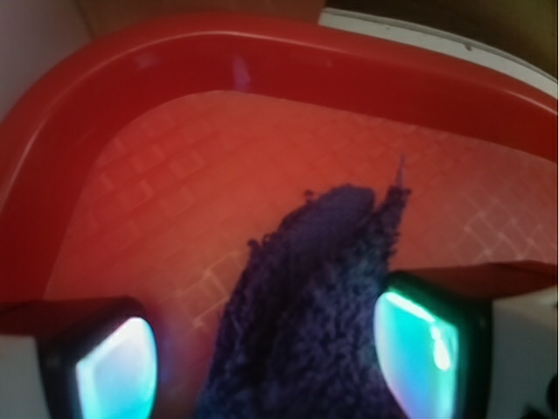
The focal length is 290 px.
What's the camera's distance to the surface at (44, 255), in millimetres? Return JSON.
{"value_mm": 68}
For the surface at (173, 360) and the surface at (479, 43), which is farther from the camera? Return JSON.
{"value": "surface at (479, 43)"}
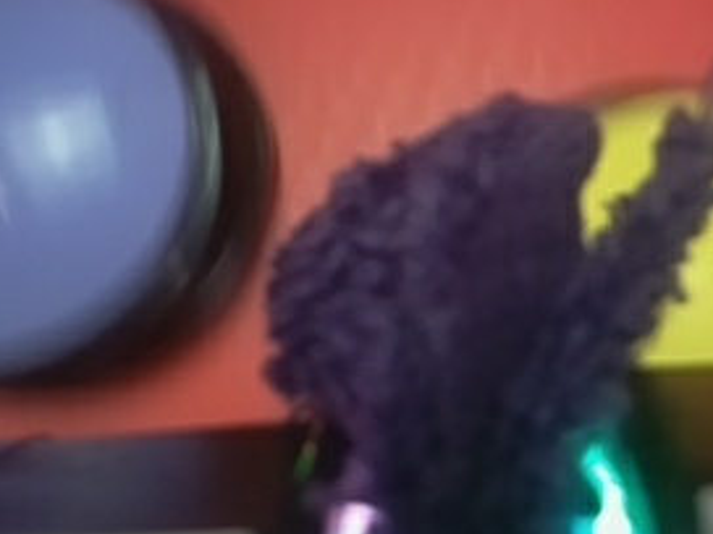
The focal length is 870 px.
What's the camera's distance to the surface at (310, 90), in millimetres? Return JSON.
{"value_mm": 179}
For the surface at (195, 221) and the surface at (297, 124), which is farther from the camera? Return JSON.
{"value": "surface at (297, 124)"}
